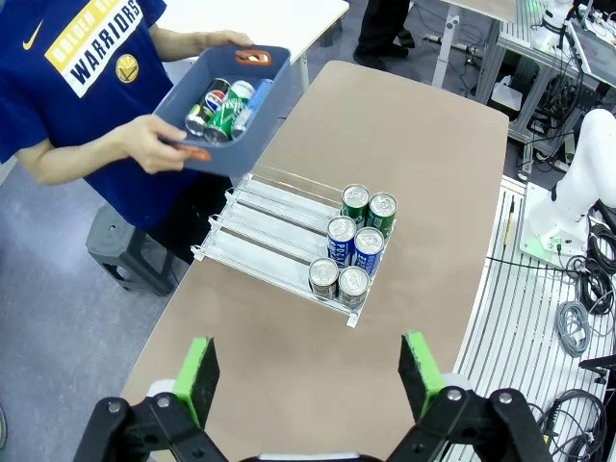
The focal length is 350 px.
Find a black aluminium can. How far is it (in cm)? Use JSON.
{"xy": [195, 122], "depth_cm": 57.9}
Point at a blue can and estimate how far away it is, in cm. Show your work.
Pixel: (341, 228)
Edges: (328, 241), (353, 241)
Size in the image = 353 - 328 = 25 px
Real size ≈ 4.3 cm
Depth = focal length · real size / size in the image = 350 · 4.3 / 25 = 60.2 cm
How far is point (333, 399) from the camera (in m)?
0.603
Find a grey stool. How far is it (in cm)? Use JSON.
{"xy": [114, 243], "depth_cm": 132.2}
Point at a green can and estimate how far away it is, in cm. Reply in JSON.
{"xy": [383, 206], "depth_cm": 61.3}
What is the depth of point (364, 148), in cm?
84.9
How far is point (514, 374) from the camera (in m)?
0.701
